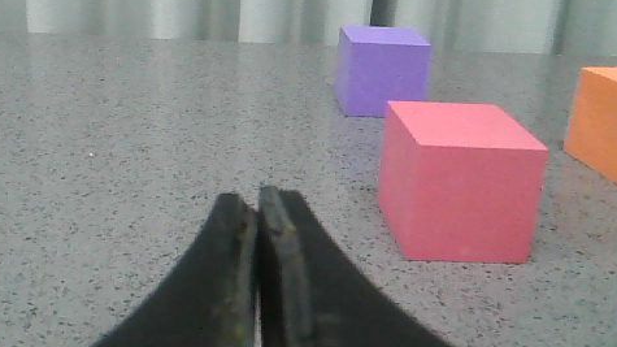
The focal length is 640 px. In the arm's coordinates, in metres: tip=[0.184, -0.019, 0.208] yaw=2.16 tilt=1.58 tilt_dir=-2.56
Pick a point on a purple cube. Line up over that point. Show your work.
Purple cube: pixel (382, 60)
Spot straight below the gripper: below the image
Offset right in the image ≈ 0.108 m
Offset up in the image ≈ 0.358 m
Image right, in the arm's axes = (cos(yaw), sin(yaw)) = (cos(2.16), sin(2.16)) = (-0.556, 0.831)
Image up, in the arm's axes = (-sin(yaw), cos(yaw)) = (-0.831, -0.556)
Move = offset right * image right + offset up * image up = 0.108 * (-0.556, 0.831) + 0.358 * (-0.831, -0.556) = (-0.358, -0.109) m
New position = tip + move = (0.184, -0.019) + (-0.358, -0.109) = (-0.174, -0.128) m
Distance to move = sqrt((-0.358)^2 + (-0.109)^2) = 0.374 m
Lined up before moving (within 0.02 m)? 0.374 >= 0.02, so no
